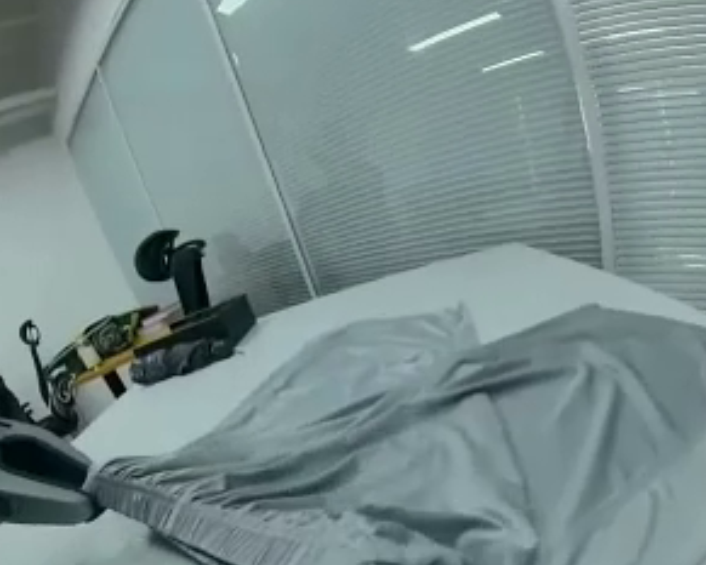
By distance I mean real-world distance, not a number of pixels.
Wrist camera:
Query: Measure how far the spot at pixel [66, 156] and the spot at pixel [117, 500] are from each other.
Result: It comes to 3.360 meters.
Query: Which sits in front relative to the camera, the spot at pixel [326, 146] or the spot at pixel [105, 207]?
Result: The spot at pixel [326, 146] is closer to the camera.
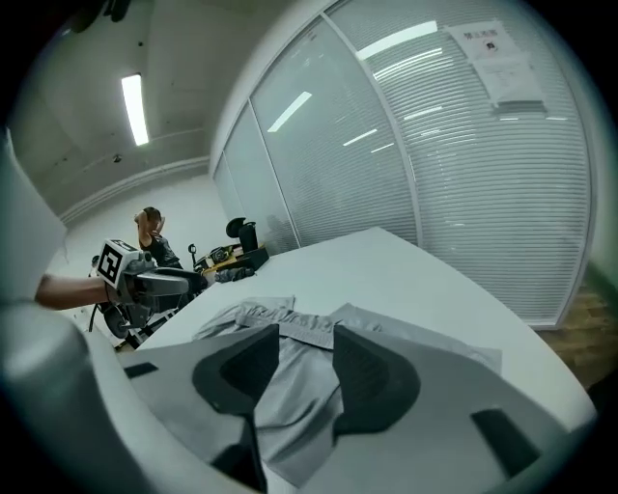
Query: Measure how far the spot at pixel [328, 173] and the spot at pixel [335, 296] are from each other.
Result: It comes to 0.911 meters.
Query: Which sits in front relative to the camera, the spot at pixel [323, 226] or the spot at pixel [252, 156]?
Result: The spot at pixel [323, 226] is closer to the camera.
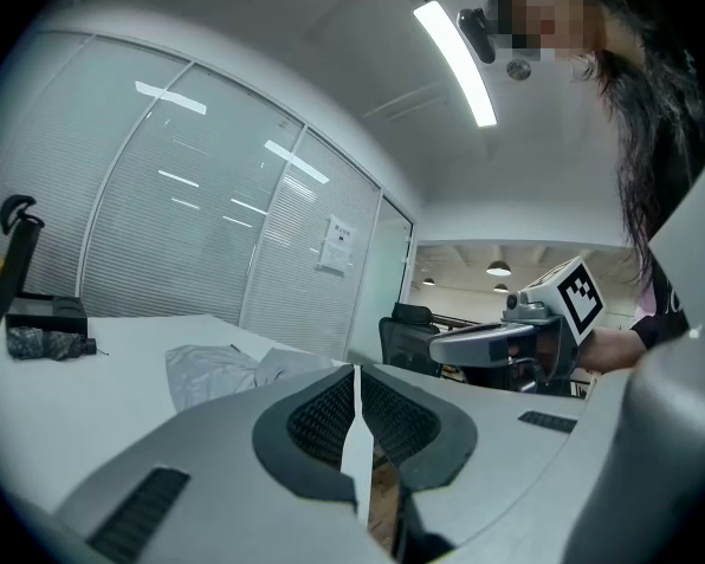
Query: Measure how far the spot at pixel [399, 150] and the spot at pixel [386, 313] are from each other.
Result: It comes to 2.369 meters.
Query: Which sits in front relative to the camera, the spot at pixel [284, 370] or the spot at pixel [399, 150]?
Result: The spot at pixel [284, 370] is closer to the camera.
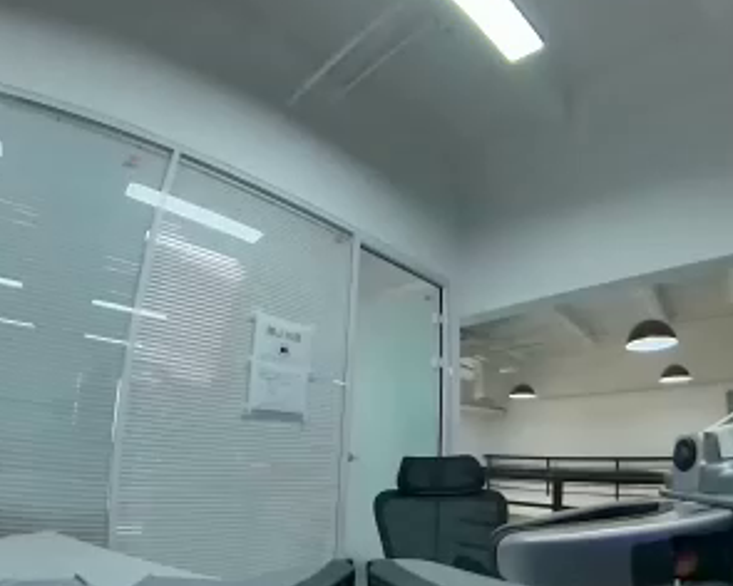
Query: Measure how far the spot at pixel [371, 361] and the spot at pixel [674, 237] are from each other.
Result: It comes to 1.964 meters.
